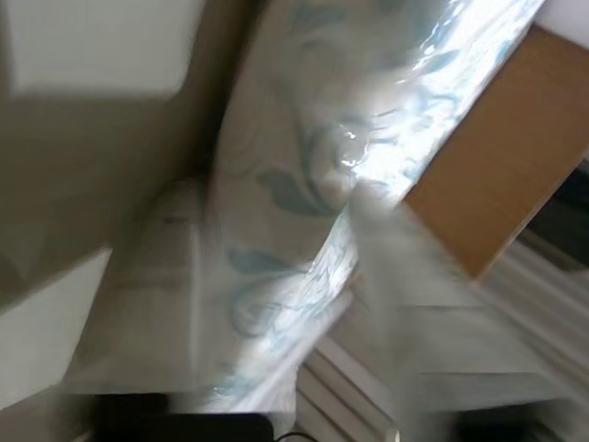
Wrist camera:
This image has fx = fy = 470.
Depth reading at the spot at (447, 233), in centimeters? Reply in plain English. The estimated depth of the spot at (447, 233) from the camera is 68.9 centimeters.
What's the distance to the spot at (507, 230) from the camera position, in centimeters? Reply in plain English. The estimated depth of the spot at (507, 230) from the camera is 66.7 centimeters.
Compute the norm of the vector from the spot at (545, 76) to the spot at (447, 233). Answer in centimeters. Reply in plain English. The estimated distance from the spot at (447, 233) to the spot at (545, 76) is 23.8 centimeters.
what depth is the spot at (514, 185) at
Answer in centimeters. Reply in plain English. The spot at (514, 185) lies at roughly 66.6 centimeters from the camera.
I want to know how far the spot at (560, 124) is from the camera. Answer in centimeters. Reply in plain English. The camera is separated from the spot at (560, 124) by 64.7 centimeters.
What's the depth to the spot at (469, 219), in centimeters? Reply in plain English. The camera depth at the spot at (469, 219) is 68.5 centimeters.
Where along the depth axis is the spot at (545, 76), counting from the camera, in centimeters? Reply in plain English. The photo places the spot at (545, 76) at a depth of 64.9 centimeters.
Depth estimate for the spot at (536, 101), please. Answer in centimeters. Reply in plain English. The spot at (536, 101) lies at roughly 65.3 centimeters from the camera.
